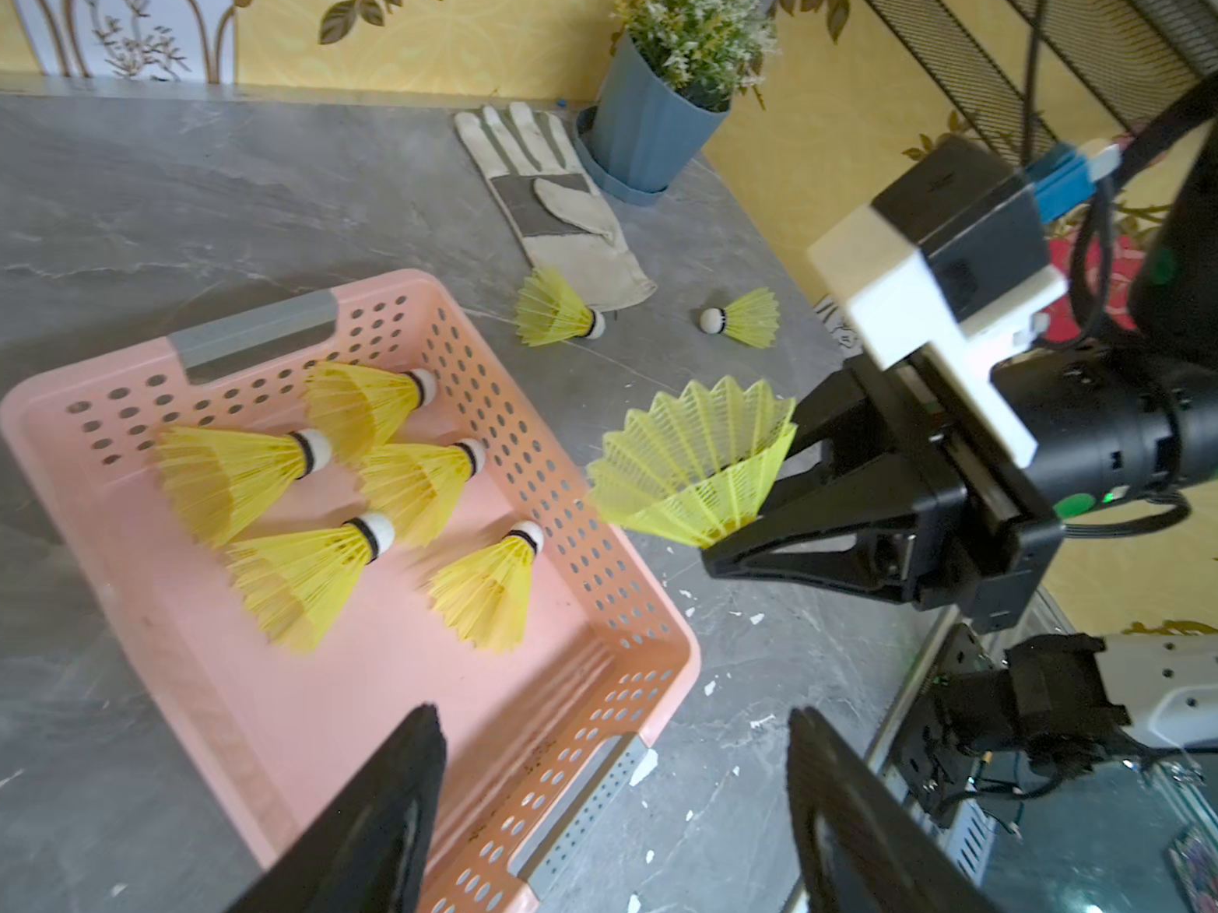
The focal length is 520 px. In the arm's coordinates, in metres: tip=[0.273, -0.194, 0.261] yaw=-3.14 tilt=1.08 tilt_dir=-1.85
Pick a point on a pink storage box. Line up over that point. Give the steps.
Pink storage box: at (552, 716)
Where the gripper would land: (389, 764)
Gap right in the image ≈ 0.095 m
Gap up in the image ≈ 0.026 m
Image right, in the arm's axes = (cos(yaw), sin(yaw)) = (cos(-3.14), sin(-3.14)) = (-1.000, -0.002)
Image up, in the arm's axes = (-sin(yaw), cos(yaw)) = (0.002, -1.000)
Move = gap right * image right + gap up * image up = 0.095 * (-1.000, -0.002) + 0.026 * (0.002, -1.000) = (-0.095, -0.026) m
Target = tip + move = (0.273, -0.194) + (-0.095, -0.026) = (0.178, -0.220) m
Distance to move = sqrt((-0.095)^2 + (-0.026)^2) = 0.098 m
Lined up before moving (within 0.02 m)? 0.098 >= 0.02, so no
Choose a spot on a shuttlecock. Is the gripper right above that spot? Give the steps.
Shuttlecock: at (682, 472)
Where the gripper would land: (389, 764)
Gap right in the image ≈ 0.049 m
Gap up in the image ≈ 0.079 m
Image right, in the arm's axes = (cos(yaw), sin(yaw)) = (cos(-3.14), sin(-3.14)) = (-1.000, -0.002)
Image up, in the arm's axes = (-sin(yaw), cos(yaw)) = (0.002, -1.000)
Move = gap right * image right + gap up * image up = 0.049 * (-1.000, -0.002) + 0.079 * (0.002, -1.000) = (-0.049, -0.079) m
Target = tip + move = (0.273, -0.194) + (-0.049, -0.079) = (0.224, -0.273) m
Distance to move = sqrt((-0.049)^2 + (-0.079)^2) = 0.093 m
Lined up (within 0.02 m)? 0.093 >= 0.02, so no
